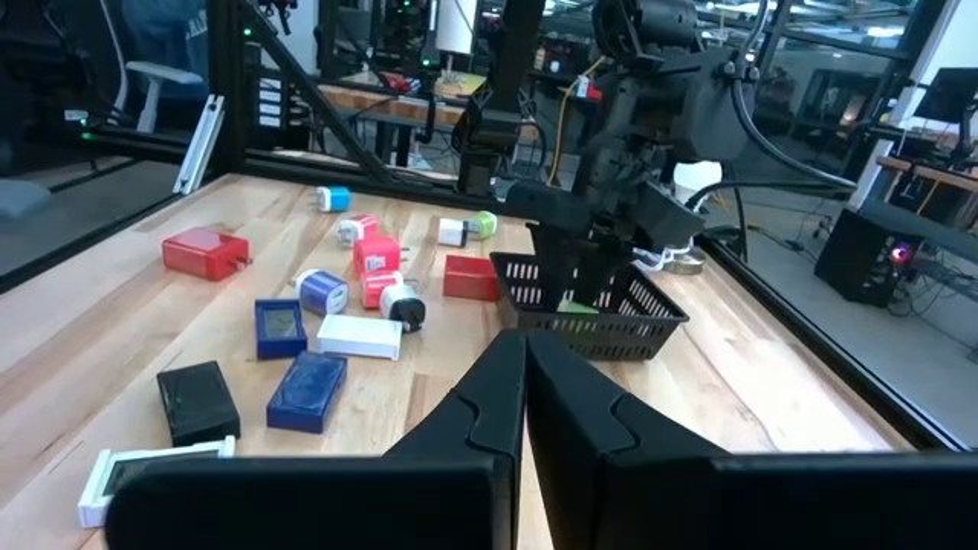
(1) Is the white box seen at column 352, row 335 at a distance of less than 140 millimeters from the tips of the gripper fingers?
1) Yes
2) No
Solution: 2
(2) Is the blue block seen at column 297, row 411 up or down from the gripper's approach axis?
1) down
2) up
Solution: 1
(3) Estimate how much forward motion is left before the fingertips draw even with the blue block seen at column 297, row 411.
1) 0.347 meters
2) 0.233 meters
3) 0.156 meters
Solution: 3
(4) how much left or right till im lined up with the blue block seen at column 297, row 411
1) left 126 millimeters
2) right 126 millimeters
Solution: 1
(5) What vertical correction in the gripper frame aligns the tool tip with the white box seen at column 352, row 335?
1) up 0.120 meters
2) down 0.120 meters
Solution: 2
